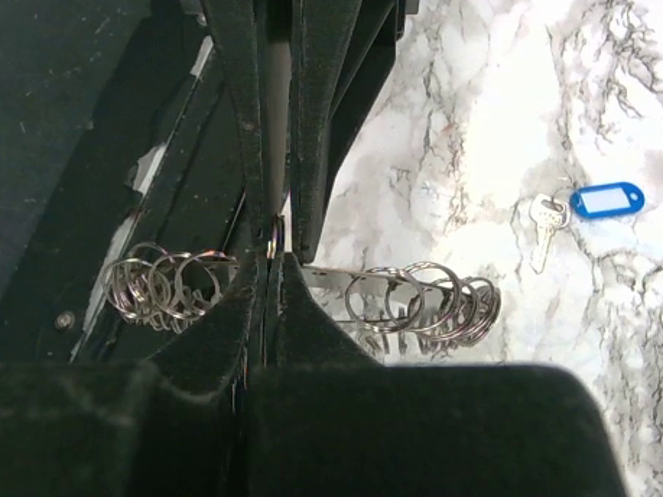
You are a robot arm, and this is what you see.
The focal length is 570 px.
Q: Suppose the blue-tagged key at (x=614, y=198) gets bumped rightward in the photo. Does that move it toward the centre?
[A] no [B] yes
A: [A] no
Q: Pushed sideways the long way to the frame's border, which border does the blue-tagged key at (x=614, y=198) hit, left or right?
[A] right [B] left
A: [B] left
